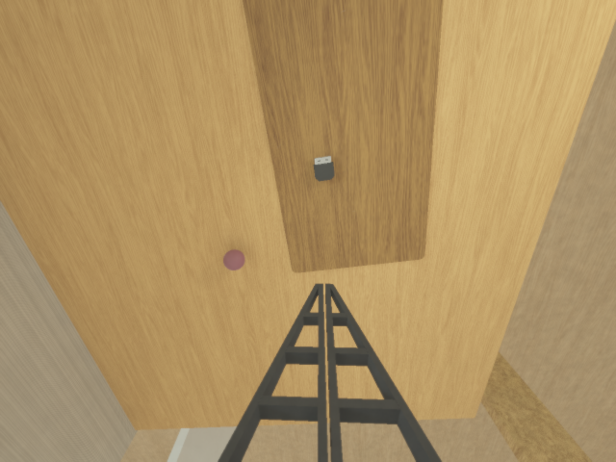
Operator: How much does the wrist need to advance for the fingertips to be even with the plug at (323, 168) (cm)? Tell me briefly.
Robot: Around 29.0 cm forward.
Operator: The spot at pixel (479, 8) sideways from the fingers: how far (cm)? Tell me briefly.
Robot: For the spot at pixel (479, 8): 20.9 cm right.
Operator: How should I move, left or right, to get my gripper in line with the ball at (234, 260)? Tell me briefly.
Robot: left
Operator: Would you say the spot at pixel (372, 190) is left or right of the gripper? Answer in a sentence.
Robot: That's right.
Operator: Which way is the spot at pixel (251, 67) from the fingertips, left or right, and how far (cm)? Answer in a sentence.
Robot: I'd say 10.4 cm left.
Operator: Project the fingertip-to-ball at (234, 260) vector onto the approach axis: how long is it (cm)? Tell me briefly.
Robot: 26.0 cm forward.
